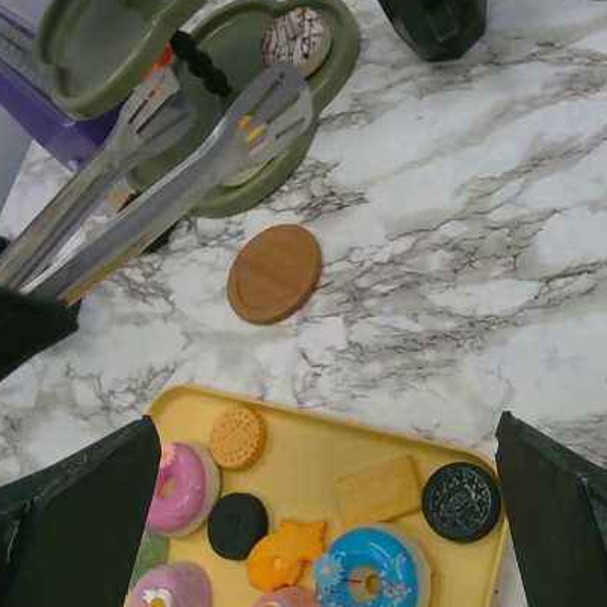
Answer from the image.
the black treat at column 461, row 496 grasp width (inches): 1.8
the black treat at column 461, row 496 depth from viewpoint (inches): 13.5
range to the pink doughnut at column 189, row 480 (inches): 16.5
